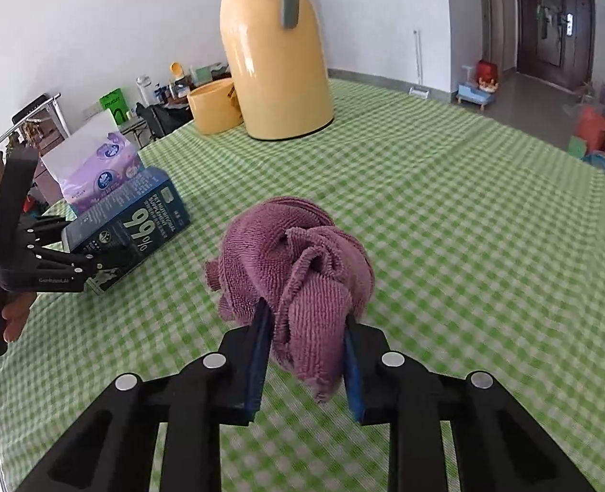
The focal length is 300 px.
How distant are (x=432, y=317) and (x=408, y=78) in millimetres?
2888

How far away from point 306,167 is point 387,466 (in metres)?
0.31

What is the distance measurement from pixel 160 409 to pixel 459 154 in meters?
0.38

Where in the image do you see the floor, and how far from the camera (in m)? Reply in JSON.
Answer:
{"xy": [540, 103], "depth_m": 2.050}

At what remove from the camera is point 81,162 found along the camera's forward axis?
345 millimetres

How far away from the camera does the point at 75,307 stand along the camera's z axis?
24.7cm

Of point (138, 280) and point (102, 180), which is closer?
point (138, 280)

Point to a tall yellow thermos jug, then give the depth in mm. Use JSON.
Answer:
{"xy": [275, 45], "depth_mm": 309}

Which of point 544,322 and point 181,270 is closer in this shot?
point 544,322

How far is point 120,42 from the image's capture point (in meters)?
1.52

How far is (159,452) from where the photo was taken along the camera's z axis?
131 mm

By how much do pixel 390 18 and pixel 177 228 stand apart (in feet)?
9.35

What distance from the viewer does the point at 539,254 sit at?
19.6cm

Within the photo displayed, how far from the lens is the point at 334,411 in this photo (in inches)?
6.17

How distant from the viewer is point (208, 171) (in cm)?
38.2

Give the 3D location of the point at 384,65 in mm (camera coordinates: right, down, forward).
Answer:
(826, -1789, 2480)

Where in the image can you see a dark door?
(548, 12)

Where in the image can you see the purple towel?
(301, 271)

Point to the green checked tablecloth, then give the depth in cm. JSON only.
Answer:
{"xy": [474, 256], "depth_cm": 21.2}

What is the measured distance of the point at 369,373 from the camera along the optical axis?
7.5 centimetres

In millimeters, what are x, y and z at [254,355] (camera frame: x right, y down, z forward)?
(-14, 32, 82)

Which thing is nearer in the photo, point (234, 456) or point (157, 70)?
point (234, 456)
